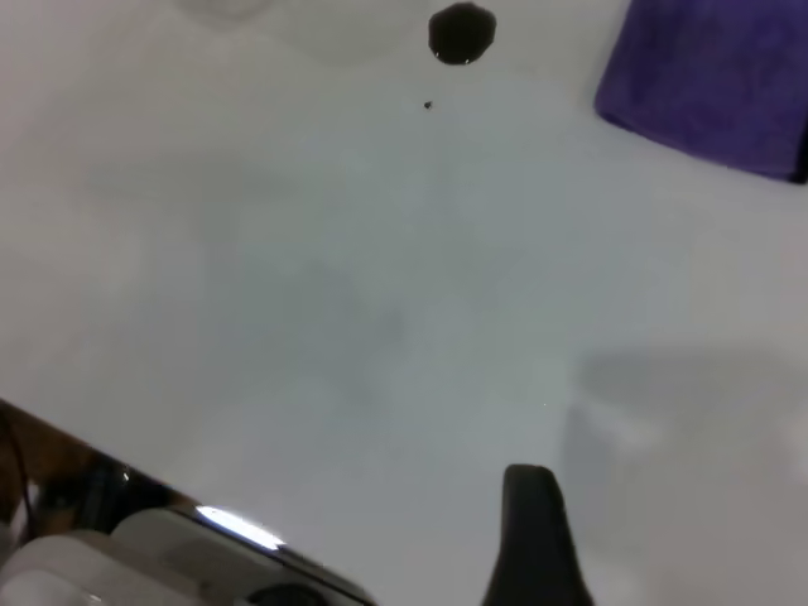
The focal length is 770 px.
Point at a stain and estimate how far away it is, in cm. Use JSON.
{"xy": [461, 33], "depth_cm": 41.6}
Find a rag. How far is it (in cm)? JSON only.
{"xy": [712, 81], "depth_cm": 37.9}
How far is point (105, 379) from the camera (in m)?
0.433
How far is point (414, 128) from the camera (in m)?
0.415
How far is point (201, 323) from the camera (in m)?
0.426
